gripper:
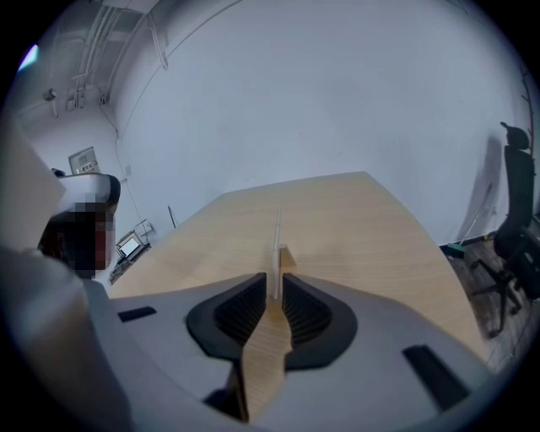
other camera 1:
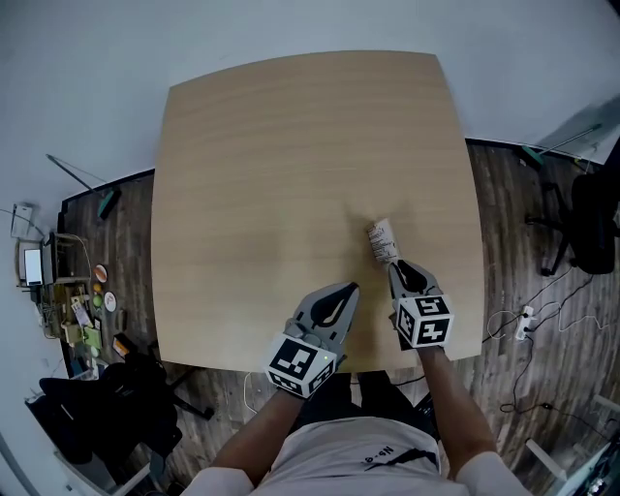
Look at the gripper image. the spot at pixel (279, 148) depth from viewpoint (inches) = 27.2
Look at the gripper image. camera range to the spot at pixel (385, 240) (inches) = 8.6
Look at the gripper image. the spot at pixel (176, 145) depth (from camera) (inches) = 34.2
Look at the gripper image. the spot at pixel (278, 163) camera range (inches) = 29.1
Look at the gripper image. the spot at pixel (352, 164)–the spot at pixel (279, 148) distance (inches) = 16.5
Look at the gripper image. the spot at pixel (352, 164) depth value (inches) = 23.9
